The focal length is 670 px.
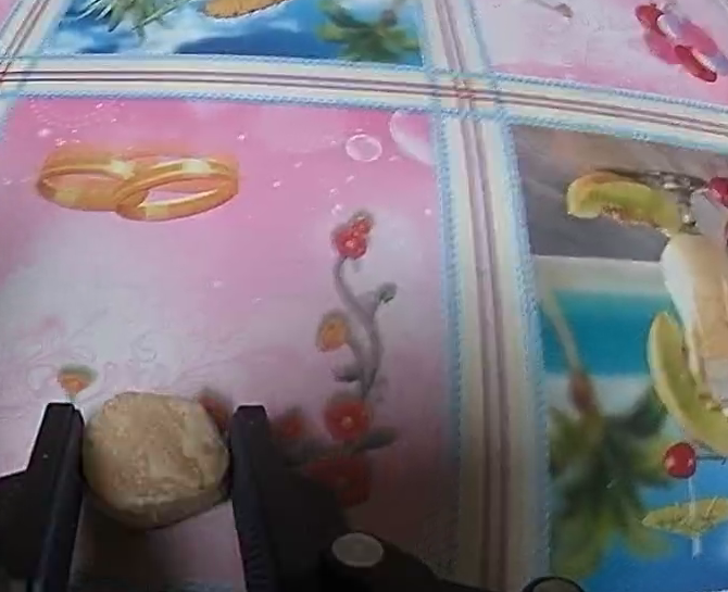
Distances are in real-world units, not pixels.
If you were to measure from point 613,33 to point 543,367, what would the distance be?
14.2cm

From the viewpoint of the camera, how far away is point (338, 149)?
0.175 m

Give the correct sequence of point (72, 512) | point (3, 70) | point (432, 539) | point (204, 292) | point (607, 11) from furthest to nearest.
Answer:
1. point (607, 11)
2. point (3, 70)
3. point (204, 292)
4. point (432, 539)
5. point (72, 512)

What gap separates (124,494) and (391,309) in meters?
0.072

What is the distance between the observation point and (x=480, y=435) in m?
0.137

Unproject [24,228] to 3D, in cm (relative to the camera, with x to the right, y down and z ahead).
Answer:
(-8.4, -1.7, 15.1)

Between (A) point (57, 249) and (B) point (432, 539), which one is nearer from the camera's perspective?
(B) point (432, 539)

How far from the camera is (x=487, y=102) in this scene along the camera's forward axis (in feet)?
0.627

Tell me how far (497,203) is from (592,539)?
0.085 metres

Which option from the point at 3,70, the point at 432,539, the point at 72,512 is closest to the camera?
the point at 72,512

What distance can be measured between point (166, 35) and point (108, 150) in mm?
54

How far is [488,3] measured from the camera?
223 millimetres

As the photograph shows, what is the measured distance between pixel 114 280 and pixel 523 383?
0.095 m

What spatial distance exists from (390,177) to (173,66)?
3.01 inches

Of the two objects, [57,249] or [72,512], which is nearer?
[72,512]

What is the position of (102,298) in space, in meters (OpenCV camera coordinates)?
(-0.059, 0.001, 0.144)

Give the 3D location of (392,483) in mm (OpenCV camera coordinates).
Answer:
(7, 37, 129)

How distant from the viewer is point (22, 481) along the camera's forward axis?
0.286 ft

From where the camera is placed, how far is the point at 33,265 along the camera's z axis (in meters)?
0.146

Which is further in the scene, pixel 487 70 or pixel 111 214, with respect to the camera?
pixel 487 70

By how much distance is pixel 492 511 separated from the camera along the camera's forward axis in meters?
0.128

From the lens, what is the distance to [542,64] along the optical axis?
8.08 inches

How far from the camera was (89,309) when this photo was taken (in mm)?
142
